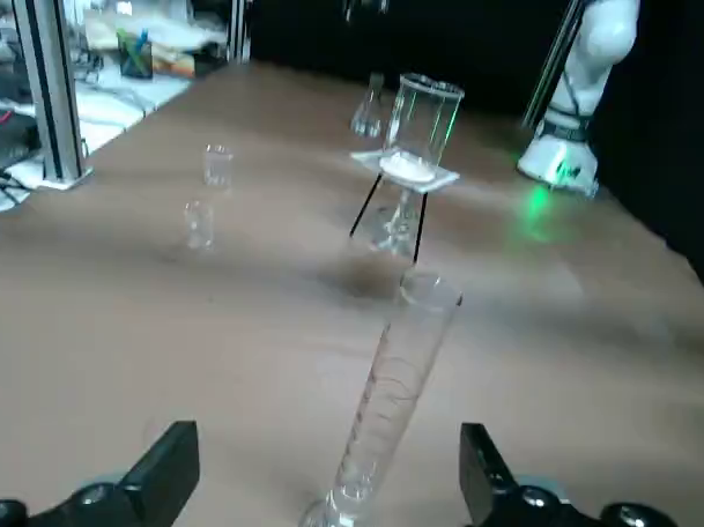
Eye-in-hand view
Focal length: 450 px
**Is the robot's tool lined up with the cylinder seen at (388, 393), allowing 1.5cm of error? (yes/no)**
No.

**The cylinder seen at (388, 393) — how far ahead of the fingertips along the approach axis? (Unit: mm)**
83mm in the pointing direction.

